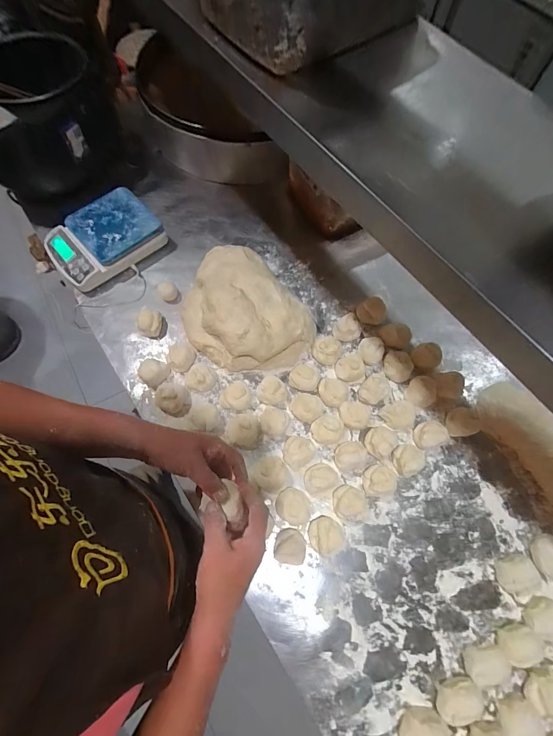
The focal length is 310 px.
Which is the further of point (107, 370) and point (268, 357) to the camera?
point (107, 370)

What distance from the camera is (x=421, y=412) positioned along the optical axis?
0.566 meters

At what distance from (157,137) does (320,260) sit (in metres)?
0.453

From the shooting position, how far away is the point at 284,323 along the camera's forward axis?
56.0 cm

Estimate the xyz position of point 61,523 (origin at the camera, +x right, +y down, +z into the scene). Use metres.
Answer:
(-0.172, 0.126, 0.232)

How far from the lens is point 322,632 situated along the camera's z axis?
416mm

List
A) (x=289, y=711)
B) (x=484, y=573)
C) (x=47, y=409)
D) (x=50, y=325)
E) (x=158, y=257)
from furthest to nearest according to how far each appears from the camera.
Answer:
(x=50, y=325) > (x=289, y=711) > (x=158, y=257) > (x=484, y=573) > (x=47, y=409)

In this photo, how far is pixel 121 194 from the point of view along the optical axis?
687 mm

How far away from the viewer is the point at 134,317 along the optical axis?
2.097ft

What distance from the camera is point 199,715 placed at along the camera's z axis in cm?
23.5

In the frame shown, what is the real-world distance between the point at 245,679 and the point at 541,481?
3.976ft

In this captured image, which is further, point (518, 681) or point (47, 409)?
point (518, 681)

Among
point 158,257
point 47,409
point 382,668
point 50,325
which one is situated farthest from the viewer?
point 50,325

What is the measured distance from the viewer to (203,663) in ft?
0.843

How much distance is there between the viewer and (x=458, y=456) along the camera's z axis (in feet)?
1.740

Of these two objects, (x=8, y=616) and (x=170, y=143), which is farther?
(x=170, y=143)

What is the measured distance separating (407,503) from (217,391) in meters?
0.384

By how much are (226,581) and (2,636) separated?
0.608ft

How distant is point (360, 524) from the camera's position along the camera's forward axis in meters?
0.480

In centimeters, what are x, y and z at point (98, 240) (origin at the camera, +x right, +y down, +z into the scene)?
(-34.9, -24.1, 64.1)

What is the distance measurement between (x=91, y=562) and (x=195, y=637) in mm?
134

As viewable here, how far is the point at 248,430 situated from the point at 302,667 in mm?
355

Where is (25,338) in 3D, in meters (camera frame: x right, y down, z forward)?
(-1.099, -0.112, 1.369)
